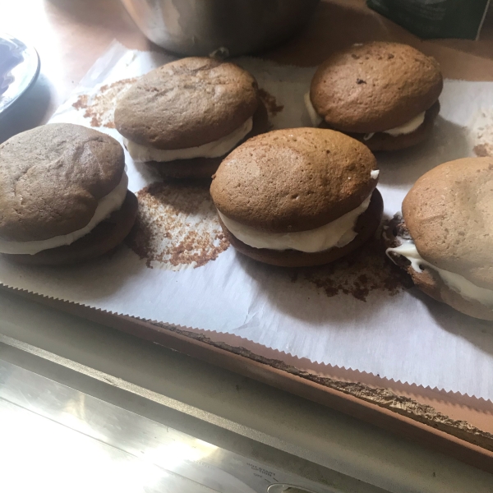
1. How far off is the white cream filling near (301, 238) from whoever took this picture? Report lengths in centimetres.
32.0
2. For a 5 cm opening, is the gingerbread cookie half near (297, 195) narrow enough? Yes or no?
no
